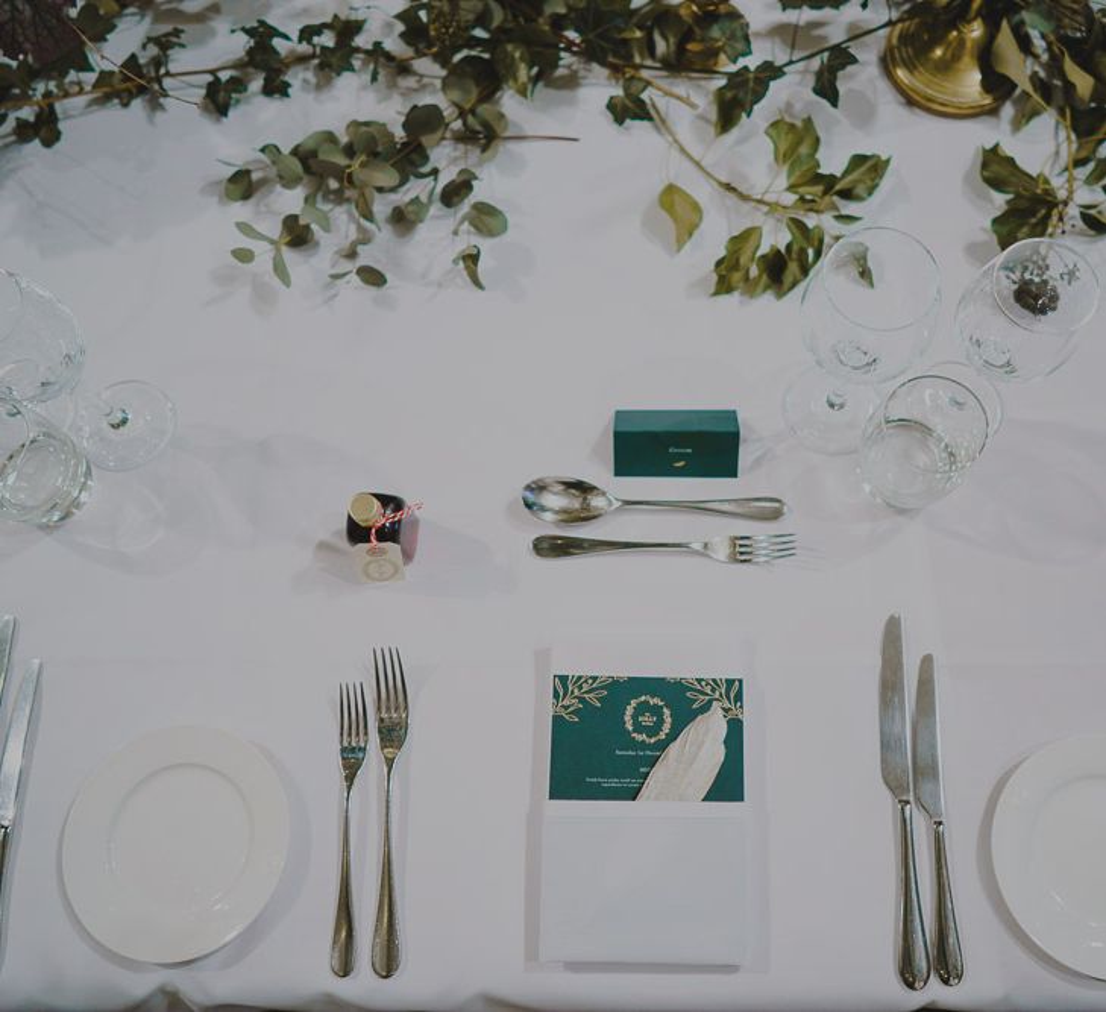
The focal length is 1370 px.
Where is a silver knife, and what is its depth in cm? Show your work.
Position in the image: (901, 794)
Edges: (889, 618), (917, 988)
Size in the image = √((917 − 889)² + (988 − 618)²) = 371 px
True size ≈ 23.6 cm
Depth = focal length × true size ÷ size in the image = 1370 × 23.6 ÷ 371 = 87.1 cm
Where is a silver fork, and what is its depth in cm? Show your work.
Position in the image: (387, 751)
Edges: (384, 976), (390, 648)
Size in the image = √((390 − 384)² + (976 − 648)²) = 328 px
True size ≈ 21.6 cm
Depth = focal length × true size ÷ size in the image = 1370 × 21.6 ÷ 328 = 90.2 cm
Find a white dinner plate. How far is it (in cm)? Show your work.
Position in the image: (175, 845)
Edges: (99, 939), (251, 745)
Size in the image = √((251 − 99)² + (939 − 745)²) = 246 px
True size ≈ 15.5 cm
Depth = focal length × true size ÷ size in the image = 1370 × 15.5 ÷ 246 = 86.3 cm
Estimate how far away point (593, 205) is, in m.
1.069
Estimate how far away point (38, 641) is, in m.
0.944
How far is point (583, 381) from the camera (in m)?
1.010
